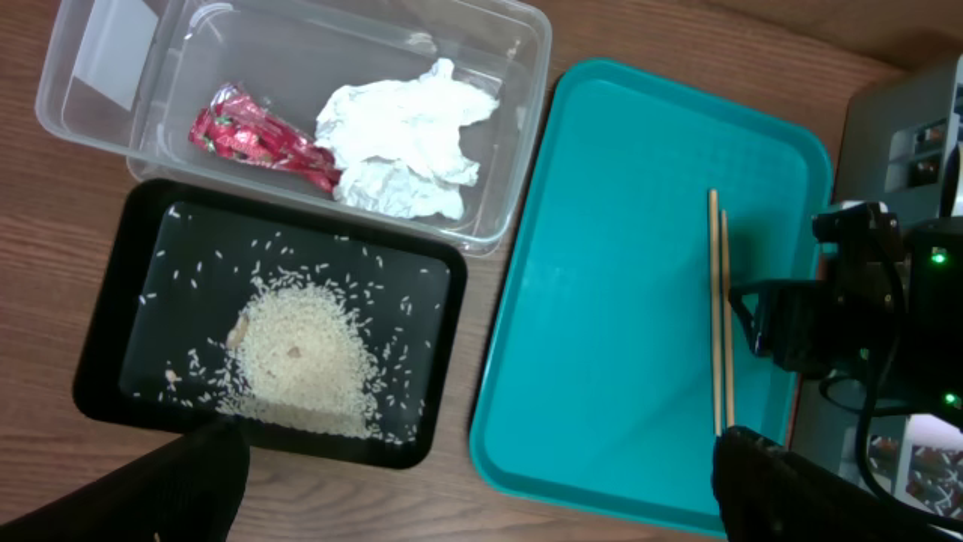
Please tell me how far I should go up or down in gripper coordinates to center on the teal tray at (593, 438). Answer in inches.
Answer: 10.6 in down
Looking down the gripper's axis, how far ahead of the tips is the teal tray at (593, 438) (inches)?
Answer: 10.7 in
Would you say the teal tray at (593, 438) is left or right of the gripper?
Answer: right
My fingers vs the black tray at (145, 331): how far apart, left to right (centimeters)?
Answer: 27.8 cm left
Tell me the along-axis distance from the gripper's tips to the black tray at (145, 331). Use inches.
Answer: 10.5 in
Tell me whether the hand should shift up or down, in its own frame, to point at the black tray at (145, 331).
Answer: down
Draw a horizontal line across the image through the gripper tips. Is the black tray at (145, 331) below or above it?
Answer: above
